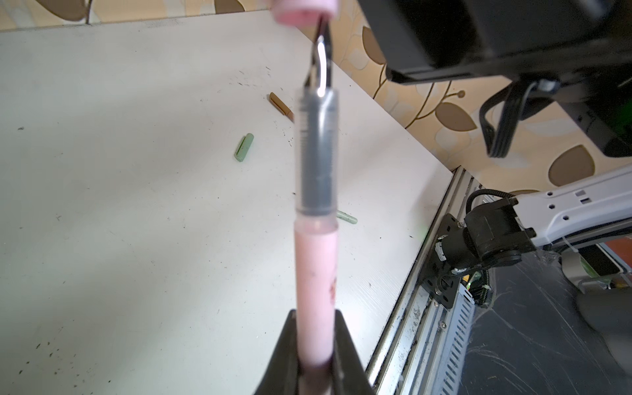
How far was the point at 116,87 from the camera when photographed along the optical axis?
14.14 inches

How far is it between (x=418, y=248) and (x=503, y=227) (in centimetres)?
14.0

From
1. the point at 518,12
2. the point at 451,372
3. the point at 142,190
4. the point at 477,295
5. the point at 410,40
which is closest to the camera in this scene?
the point at 518,12

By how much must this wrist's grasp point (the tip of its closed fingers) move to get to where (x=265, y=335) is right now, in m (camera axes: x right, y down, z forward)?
(-0.061, 0.110, 0.178)

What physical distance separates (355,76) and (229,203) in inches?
22.90

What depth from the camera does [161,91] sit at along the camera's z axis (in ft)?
1.27

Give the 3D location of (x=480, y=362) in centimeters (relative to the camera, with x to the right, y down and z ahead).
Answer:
(26.9, 25.3, 35.8)

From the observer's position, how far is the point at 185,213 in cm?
30.6

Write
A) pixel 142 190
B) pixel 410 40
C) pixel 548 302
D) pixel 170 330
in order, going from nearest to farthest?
pixel 410 40, pixel 170 330, pixel 142 190, pixel 548 302

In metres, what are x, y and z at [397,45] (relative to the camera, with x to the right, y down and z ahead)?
(0.029, -0.051, 0.079)

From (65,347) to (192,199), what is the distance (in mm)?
180

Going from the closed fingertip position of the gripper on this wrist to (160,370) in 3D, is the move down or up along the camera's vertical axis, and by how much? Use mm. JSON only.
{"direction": "down", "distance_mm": 116}

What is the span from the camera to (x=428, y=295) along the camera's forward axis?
38.7 centimetres

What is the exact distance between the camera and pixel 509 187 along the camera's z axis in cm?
59.7

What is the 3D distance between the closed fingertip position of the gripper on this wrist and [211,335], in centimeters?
22.2

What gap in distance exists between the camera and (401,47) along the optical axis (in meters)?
0.08

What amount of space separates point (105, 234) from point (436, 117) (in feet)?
2.42

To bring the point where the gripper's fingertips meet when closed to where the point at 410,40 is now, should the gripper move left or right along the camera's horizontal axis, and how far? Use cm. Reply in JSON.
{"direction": "right", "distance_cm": 3.3}

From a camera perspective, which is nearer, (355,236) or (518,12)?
(518,12)

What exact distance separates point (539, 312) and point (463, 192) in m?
0.28

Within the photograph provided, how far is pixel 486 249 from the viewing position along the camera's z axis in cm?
33.8

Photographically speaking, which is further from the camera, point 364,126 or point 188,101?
point 364,126

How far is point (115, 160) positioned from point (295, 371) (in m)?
0.38

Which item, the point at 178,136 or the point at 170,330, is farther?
the point at 178,136

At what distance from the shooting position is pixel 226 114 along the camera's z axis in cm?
41.4

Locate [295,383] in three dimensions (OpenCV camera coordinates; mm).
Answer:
(-6, 49, 62)

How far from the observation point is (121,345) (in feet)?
0.73
